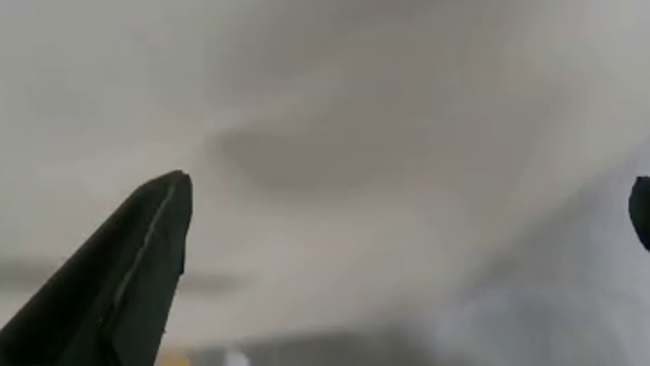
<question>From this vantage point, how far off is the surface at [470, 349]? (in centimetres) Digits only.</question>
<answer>68.2</answer>
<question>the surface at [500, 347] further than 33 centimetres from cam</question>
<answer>yes</answer>
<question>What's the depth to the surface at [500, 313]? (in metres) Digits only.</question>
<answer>0.676</answer>
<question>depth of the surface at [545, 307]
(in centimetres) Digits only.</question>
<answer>65.6</answer>
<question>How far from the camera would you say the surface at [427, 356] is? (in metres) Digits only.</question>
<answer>0.703</answer>
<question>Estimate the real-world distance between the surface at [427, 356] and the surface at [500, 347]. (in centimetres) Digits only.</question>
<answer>9.1</answer>
